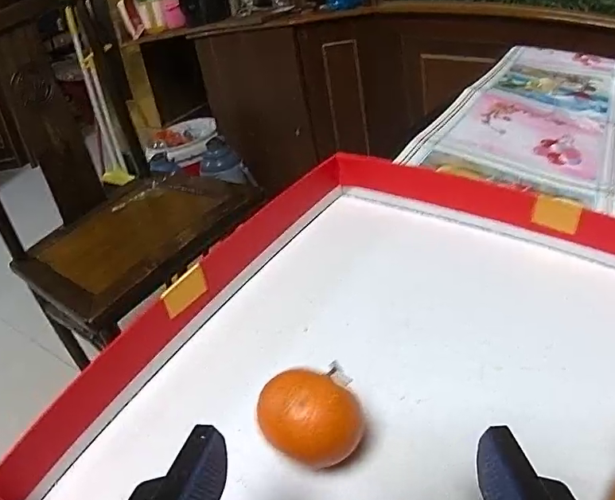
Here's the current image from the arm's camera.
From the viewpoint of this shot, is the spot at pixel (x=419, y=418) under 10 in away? Yes.
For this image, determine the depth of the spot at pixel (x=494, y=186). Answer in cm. 24.6 cm.
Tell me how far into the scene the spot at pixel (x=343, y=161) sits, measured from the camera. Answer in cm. 29.0 cm.
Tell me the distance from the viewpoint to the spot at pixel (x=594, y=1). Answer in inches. 40.1 in.
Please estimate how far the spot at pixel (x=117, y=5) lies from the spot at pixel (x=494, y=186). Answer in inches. 75.9 in.
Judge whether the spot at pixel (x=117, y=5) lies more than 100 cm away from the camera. Yes.
